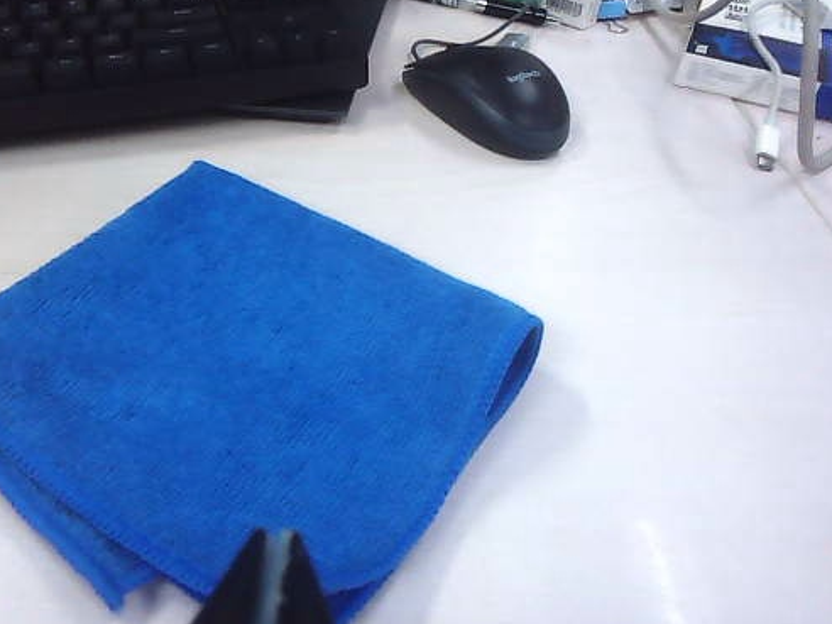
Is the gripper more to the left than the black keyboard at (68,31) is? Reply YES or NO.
NO
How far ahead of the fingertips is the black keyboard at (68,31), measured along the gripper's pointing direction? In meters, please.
0.337 m
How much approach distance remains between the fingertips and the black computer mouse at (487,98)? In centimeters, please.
31.4 cm
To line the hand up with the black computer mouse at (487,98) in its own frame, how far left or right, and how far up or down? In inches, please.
Right: 3.0 in, down: 2.0 in
